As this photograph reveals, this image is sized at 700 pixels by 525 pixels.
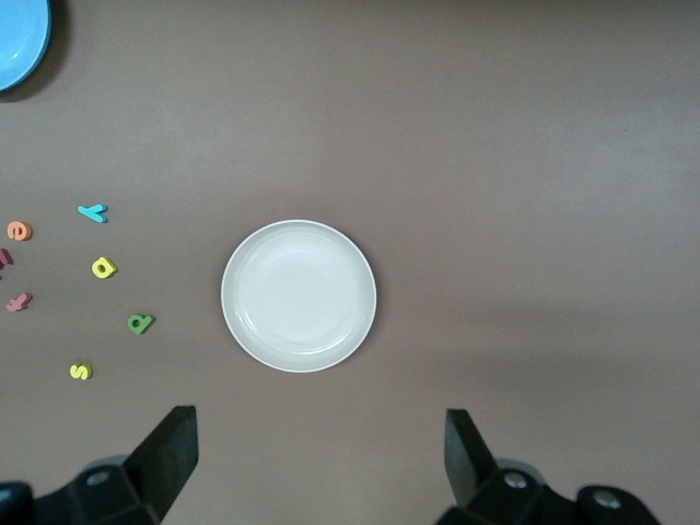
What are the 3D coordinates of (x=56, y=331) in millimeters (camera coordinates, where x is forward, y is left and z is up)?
(582, 412, -94)

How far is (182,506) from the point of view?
0.616 metres

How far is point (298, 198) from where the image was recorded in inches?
21.53

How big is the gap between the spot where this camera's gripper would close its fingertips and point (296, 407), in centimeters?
45.1

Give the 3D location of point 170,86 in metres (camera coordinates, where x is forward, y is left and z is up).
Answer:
(0.532, 0.231, 0.224)

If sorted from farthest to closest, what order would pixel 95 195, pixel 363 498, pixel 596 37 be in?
pixel 363 498
pixel 95 195
pixel 596 37

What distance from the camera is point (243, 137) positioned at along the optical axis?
1.764 ft

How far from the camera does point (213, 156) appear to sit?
1.780 ft

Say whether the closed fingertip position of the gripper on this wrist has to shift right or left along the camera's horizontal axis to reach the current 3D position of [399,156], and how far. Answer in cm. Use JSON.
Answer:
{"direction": "right", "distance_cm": 7.0}

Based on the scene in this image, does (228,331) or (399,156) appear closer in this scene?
(399,156)

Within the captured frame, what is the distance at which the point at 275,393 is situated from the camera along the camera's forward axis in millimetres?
586

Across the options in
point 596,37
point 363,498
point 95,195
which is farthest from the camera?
point 363,498

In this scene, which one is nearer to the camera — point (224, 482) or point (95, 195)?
point (95, 195)

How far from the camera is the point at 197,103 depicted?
1.750 feet

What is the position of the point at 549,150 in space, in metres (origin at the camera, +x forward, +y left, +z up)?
(0.529, -0.247, 0.143)

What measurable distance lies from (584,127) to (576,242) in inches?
5.66

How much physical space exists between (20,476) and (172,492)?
2.274 feet

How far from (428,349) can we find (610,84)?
0.403 metres

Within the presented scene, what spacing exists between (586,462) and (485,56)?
560 millimetres

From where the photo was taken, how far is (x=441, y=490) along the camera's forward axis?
1.961ft

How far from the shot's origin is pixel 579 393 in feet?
1.875

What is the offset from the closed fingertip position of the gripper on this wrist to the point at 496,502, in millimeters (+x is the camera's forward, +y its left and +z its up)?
(-67, -44, 5)

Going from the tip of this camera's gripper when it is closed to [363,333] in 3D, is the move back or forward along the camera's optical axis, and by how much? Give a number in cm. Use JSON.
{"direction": "forward", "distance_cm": 38.5}

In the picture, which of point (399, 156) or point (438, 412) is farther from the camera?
point (438, 412)

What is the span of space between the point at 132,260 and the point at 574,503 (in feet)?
1.916

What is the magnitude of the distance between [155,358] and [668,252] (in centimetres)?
69.9

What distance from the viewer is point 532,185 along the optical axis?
0.536m
